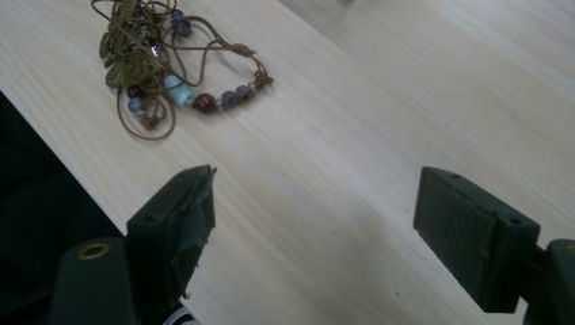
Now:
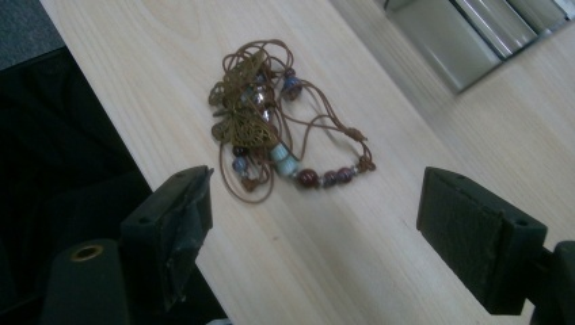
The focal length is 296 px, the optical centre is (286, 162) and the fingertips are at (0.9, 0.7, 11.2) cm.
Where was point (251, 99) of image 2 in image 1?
[133, 36]
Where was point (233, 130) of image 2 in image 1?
[122, 71]
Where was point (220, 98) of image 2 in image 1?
[107, 46]
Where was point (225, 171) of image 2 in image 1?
[124, 116]
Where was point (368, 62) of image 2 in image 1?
out of view
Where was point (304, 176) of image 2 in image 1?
[200, 101]
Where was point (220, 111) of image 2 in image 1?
[109, 59]
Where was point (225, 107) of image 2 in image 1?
[113, 53]
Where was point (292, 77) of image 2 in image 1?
[178, 16]
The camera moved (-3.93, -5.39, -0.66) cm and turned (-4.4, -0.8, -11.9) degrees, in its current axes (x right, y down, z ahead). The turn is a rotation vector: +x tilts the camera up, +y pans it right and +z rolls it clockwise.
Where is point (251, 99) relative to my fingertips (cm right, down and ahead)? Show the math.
In image 1: (133, 36)
Lens distortion: small
Without the rotation = (133, 36) rotated by (4.4, 0.8, 11.9) degrees = (165, -21)
Shift in y = -21 - 99 = -120 px
Pixels from centre = -21 - 162 = -183 px
Depth = (focal length * move down - pixels from centre * move ahead) / shift = (296 * (-5.39) - (-183) * (-0.66)) / (-120) = (-1595.44 - 120.78) / (-120) = -1716.22 / (-120) = 14.3 cm
Right of the camera = (x - centre x) * depth / focal length = (251 - 286) * 14.3 / 296 = -1.7 cm
Down from the camera = (y - centre y) * depth / focal length = (99 - 162) * 14.3 / 296 = -3.0 cm
Offset = (right, down, depth) - fingertips = (-1.7, -3.0, 14.3) - (0.9, 0.7, 11.2) = (-2.6, -3.7, 3.1) cm
Between the fingers? no
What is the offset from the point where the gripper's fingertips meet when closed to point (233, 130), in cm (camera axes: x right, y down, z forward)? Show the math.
In image 1: (122, 71)
Lens distortion: small
Without the rotation = (122, 71) rotated by (4.4, 0.8, 11.9) degrees = (147, 14)
Shift in y = 14 - 130 = -116 px
Pixels from centre = 14 - 162 = -148 px
Depth = (focal length * move down - pixels from centre * move ahead) / shift = (296 * (-5.39) - (-148) * (-0.66)) / (-116) = (-1595.44 - 97.68) / (-116) = -1693.12 / (-116) = 14.6 cm
Right of the camera = (x - centre x) * depth / focal length = (233 - 286) * 14.6 / 296 = -2.6 cm
Down from the camera = (y - centre y) * depth / focal length = (130 - 162) * 14.6 / 296 = -1.6 cm
Offset = (right, down, depth) - fingertips = (-2.6, -1.6, 14.6) - (0.9, 0.7, 11.2) = (-3.5, -2.3, 3.4) cm
Between the fingers? no
